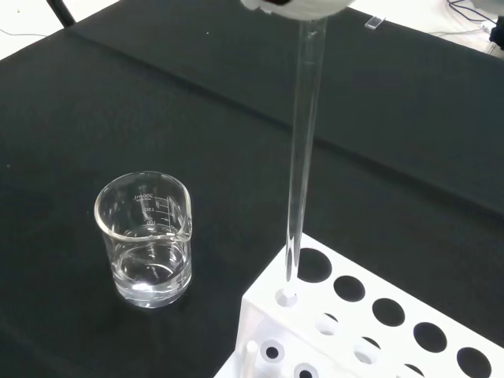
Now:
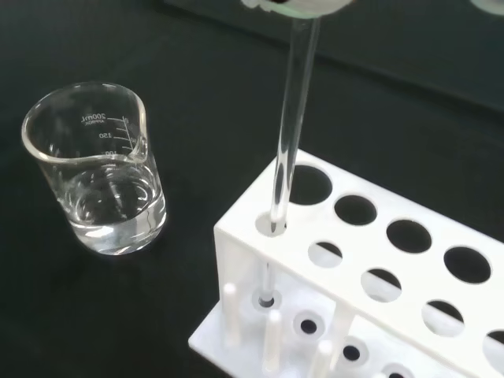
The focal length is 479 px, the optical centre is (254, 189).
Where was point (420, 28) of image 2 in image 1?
[404, 119]
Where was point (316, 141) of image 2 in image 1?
[315, 216]
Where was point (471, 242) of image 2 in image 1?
[434, 320]
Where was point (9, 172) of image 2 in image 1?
[59, 229]
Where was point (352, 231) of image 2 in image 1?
[346, 305]
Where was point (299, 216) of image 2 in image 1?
[306, 291]
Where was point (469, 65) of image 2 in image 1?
[443, 156]
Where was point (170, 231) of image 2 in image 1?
[194, 288]
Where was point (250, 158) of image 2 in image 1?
[260, 228]
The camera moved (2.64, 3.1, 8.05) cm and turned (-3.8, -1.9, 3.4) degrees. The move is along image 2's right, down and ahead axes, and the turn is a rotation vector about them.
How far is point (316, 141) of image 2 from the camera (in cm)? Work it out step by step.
Same point in image 1: (315, 216)
Lens distortion: small
With the camera's turn undone = (315, 216) rotated by (3.8, 1.9, -3.4) degrees = (332, 180)
Parallax in y = 180 - 141 = 39 px
Pixels from centre = 180 - 189 = -9 px
Depth = (focal length * move down - pixels from centre * move ahead) / parallax = (479 * 3.1 - (-9) * 8.05) / 39 = (1484.9 - (-72.45)) / 39 = 1557.35 / 39 = 39.9 cm
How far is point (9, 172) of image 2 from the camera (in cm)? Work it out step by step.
Same point in image 1: (59, 229)
Lens distortion: small
With the camera's turn undone = (59, 229) rotated by (3.8, 1.9, -3.4) degrees = (80, 208)
Parallax in x = 80 - 9 = 71 px
Pixels from centre = 80 - 254 = -174 px
Depth = (focal length * move right - pixels from centre * move ahead) / parallax = (479 * 2.64 - (-174) * 8.05) / 71 = (1264.56 - (-1400.7)) / 71 = 2665.26 / 71 = 37.5 cm
